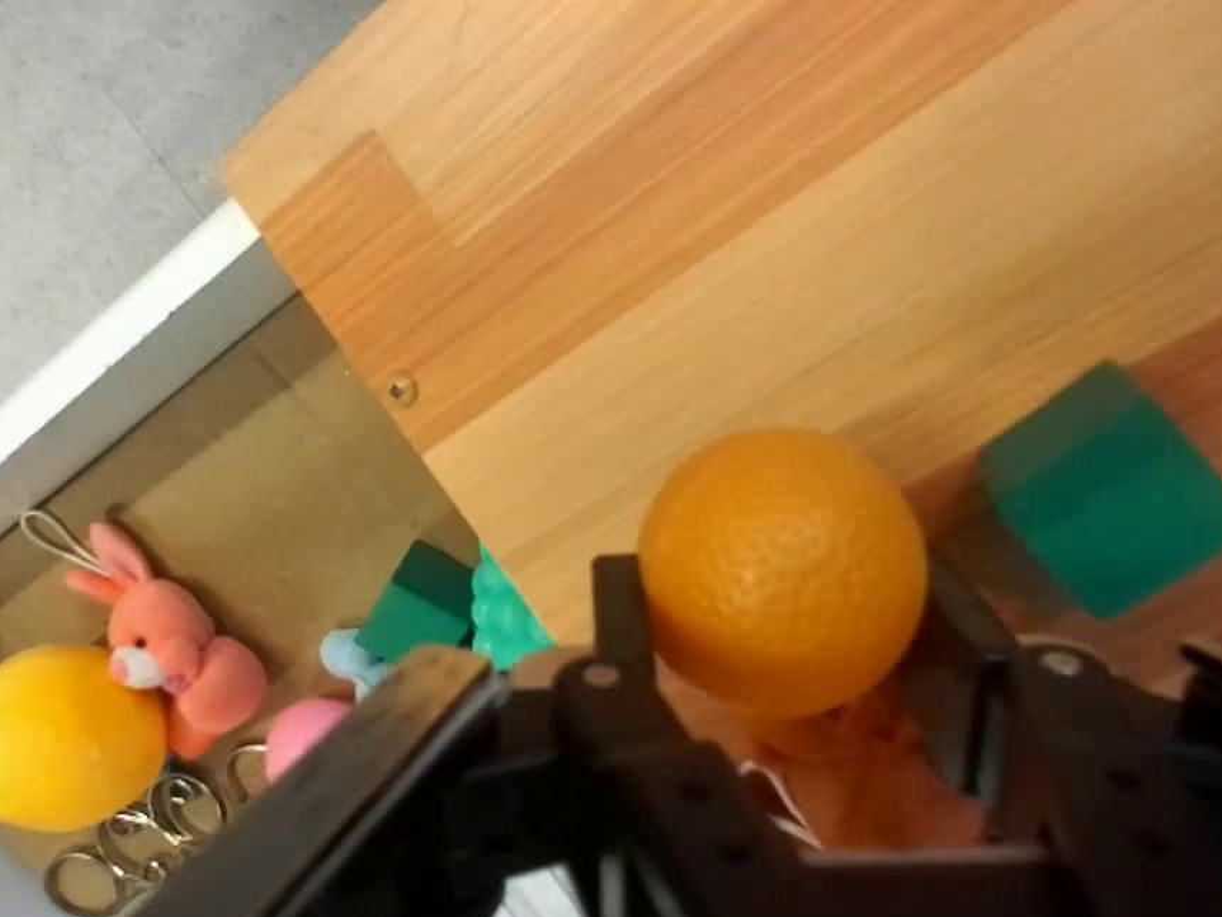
Q1. For moving the green cube seen at <1119, 509> to the coral rabbit toy, state the direction in the image: up or down.
A1. Down

Q2. Reply with right or left: which side of the block seen at <421, 609> is the plastic orange seen at <783, 544> on in the image?
A2. Right

Q3. With the coral rabbit toy as the destination, does the plastic orange seen at <783, 544> travel closer to the camera or farther from the camera?
A3. Farther

Q4. If we moved the green cube seen at <1119, 509> instead of the camera, which way sideways would it need to go to be horizontally centred in the photo?
A4. Left

Q5. Moving the plastic orange seen at <783, 544> horizontally to reach the coral rabbit toy: right or left?
A5. Left

Q6. To reach the green cube seen at <1119, 509>, which is stationary, would the block seen at <421, 609> move closer to the camera or farther from the camera?
A6. Closer

Q7. is the green cube seen at <1119, 509> more than 56 millimetres across
A7. No

